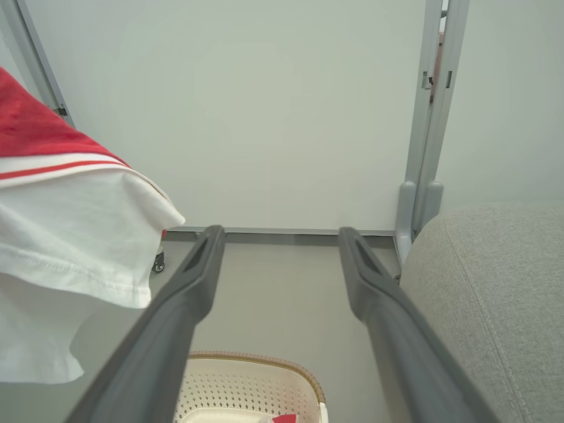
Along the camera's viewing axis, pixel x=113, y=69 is 0.731m out.
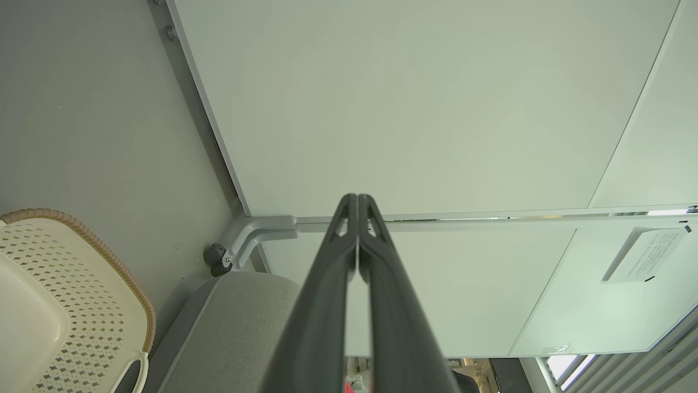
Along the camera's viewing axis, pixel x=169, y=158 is 0.669m out.
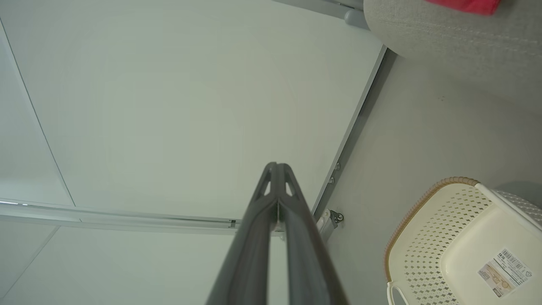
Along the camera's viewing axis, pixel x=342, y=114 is 0.802m out.
